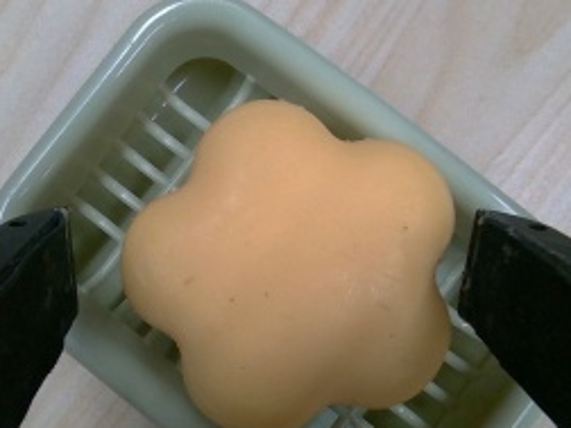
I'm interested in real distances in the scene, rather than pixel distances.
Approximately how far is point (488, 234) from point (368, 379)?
34 millimetres

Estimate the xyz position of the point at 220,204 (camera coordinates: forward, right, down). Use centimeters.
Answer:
(8.2, -1.1, -0.1)

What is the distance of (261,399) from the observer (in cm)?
7.8

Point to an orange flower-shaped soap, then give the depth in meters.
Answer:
[286, 281], 0.081 meters

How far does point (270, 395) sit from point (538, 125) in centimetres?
11.4

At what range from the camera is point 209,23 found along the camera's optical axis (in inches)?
4.51

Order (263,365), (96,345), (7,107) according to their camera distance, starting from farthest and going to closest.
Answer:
1. (7,107)
2. (96,345)
3. (263,365)

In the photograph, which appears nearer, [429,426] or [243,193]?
[243,193]

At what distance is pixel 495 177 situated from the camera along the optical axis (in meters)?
0.14

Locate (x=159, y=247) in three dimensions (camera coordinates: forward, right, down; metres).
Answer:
(0.080, -0.021, 0.006)

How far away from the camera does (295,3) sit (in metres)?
0.14

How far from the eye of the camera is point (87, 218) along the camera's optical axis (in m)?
0.12

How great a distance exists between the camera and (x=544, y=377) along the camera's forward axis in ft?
0.26

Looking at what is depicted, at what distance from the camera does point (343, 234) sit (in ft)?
0.27

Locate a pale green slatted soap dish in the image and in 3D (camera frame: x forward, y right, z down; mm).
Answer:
(94,132), at (111, -45, -19)

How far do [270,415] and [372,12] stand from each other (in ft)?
0.38

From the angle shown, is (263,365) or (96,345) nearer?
(263,365)

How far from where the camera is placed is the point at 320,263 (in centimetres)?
8.2
